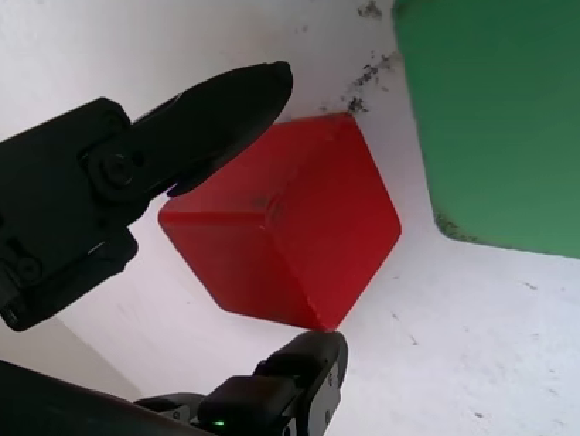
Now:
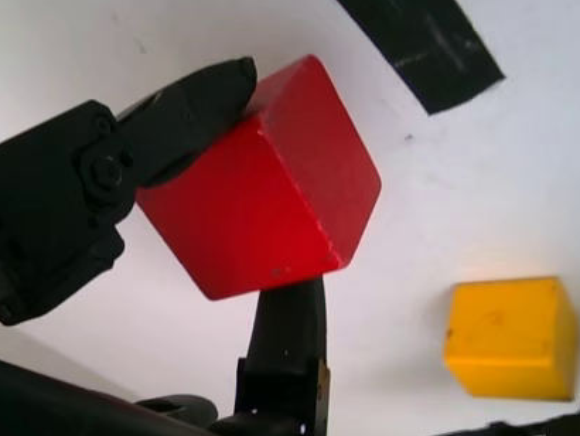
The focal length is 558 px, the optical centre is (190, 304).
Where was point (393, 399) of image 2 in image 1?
out of view
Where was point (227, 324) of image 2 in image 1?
out of view
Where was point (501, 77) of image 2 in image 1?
out of view
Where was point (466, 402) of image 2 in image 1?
out of view
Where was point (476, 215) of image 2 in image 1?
out of view
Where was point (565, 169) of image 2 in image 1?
out of view
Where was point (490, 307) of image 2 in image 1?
out of view
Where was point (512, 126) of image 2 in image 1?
out of view
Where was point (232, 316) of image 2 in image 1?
out of view
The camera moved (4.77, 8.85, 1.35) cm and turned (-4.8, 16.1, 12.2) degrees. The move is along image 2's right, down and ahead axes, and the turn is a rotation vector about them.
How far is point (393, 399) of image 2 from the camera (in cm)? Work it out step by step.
Match in image 1: out of view, so can't triangulate
Depth ≈ 47.1 cm
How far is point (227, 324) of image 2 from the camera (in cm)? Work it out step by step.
Match in image 1: out of view, so can't triangulate
Depth ≈ 45.3 cm
